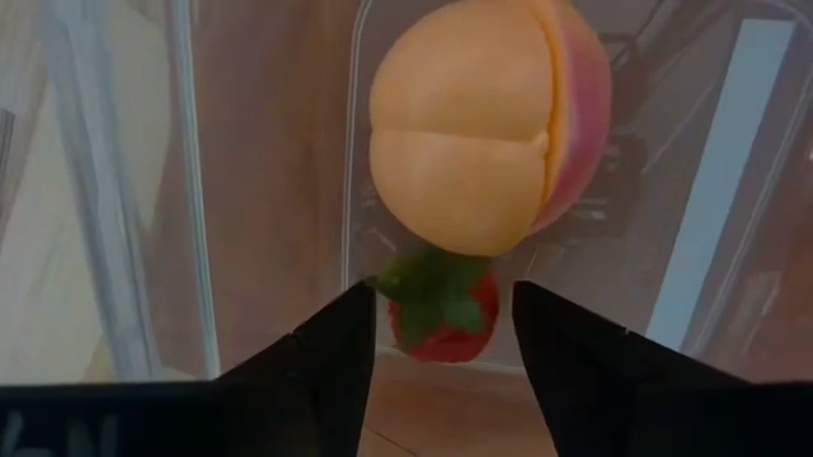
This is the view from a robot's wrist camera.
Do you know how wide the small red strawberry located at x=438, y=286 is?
0.030 m.

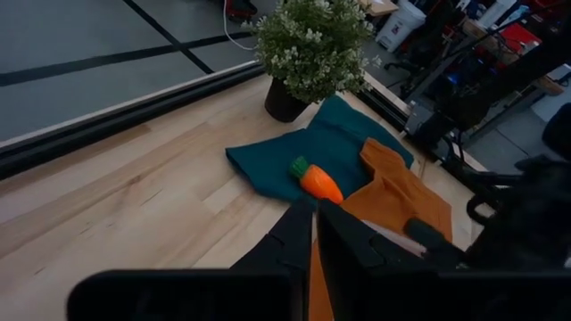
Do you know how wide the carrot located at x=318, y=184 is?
0.036 m.

